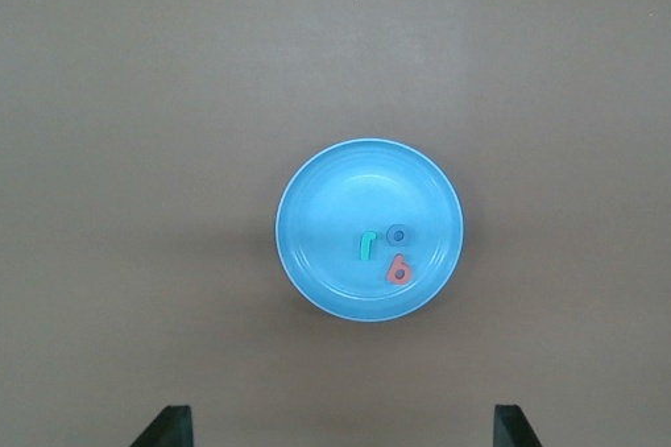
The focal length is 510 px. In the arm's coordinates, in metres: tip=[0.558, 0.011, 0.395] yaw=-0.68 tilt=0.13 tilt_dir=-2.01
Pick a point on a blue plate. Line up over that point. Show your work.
Blue plate: pixel (368, 216)
Going straight down, the gripper lands at: (355, 203)
Offset right in the picture ≈ 0.013 m
Offset up in the picture ≈ -0.016 m
Picture right, in the arm's axes = (cos(yaw), sin(yaw)) = (cos(-0.68), sin(-0.68)) = (0.778, -0.629)
Picture up, in the arm's axes = (-sin(yaw), cos(yaw)) = (0.629, 0.778)
Move = offset right * picture right + offset up * picture up = 0.013 * (0.778, -0.629) + (-0.016) * (0.629, 0.778) = (0.000, -0.021) m
Target = tip + move = (0.558, 0.011) + (0.000, -0.021) = (0.558, -0.010) m
Length of the move = sqrt(0.000^2 + (-0.021)^2) = 0.021 m
Already lined up (within 0.02 m)? 0.021 >= 0.02, so no
